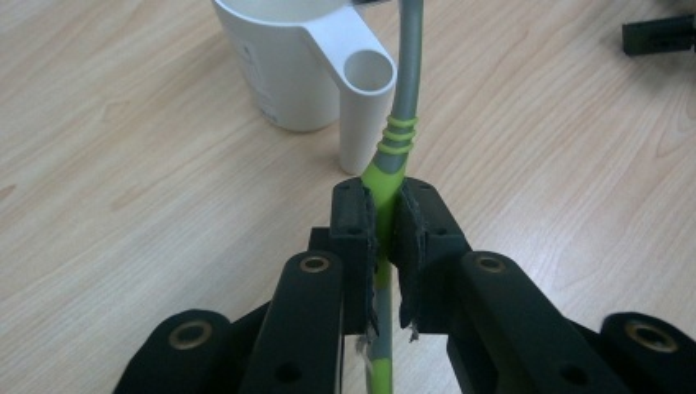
How far from the camera would you say the surface at (89,189) is?
Answer:
Along the camera's viewing axis, the surface at (89,189) is 8.7 inches out.
How far back from the lens is the surface at (104,140)?
Answer:
From the lens, the surface at (104,140) is about 9.1 inches away.
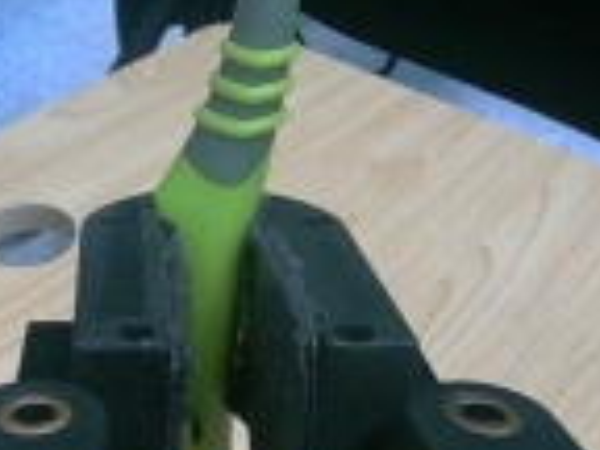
How far from the camera would you say the surface at (210,322) is?
Answer:
Along the camera's viewing axis, the surface at (210,322) is 4.1 inches out.
How far back from the lens is the surface at (31,177)?
Answer:
From the lens, the surface at (31,177) is about 18.1 inches away.
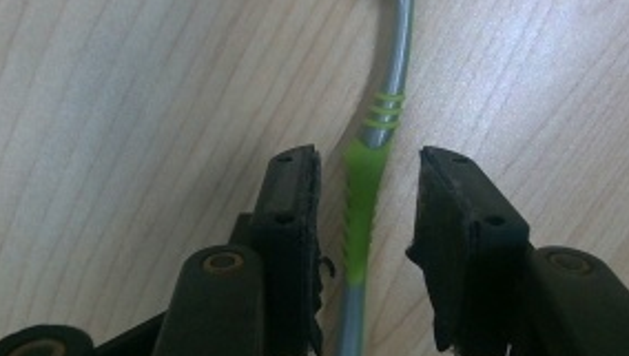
How far from the camera would you say the surface at (393,237) is?
Answer:
Along the camera's viewing axis, the surface at (393,237) is 5.3 inches out.
How far back from the lens is the surface at (355,197)?
Answer:
From the lens, the surface at (355,197) is about 5.1 inches away.
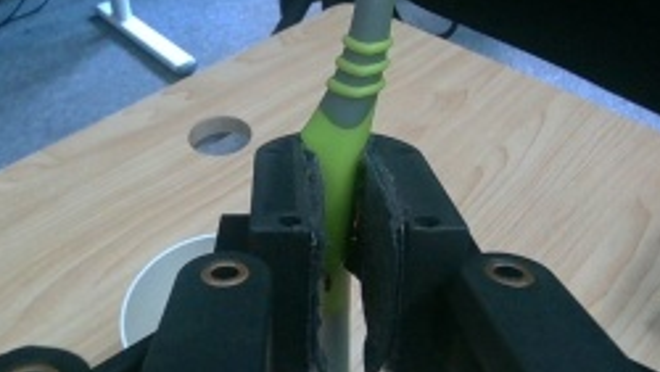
How far from the camera would you say the surface at (341,288) is?
Answer:
Along the camera's viewing axis, the surface at (341,288) is 4.4 inches out.
How far back from the lens is the surface at (191,370)?
Answer:
From the lens, the surface at (191,370) is about 2.3 inches away.
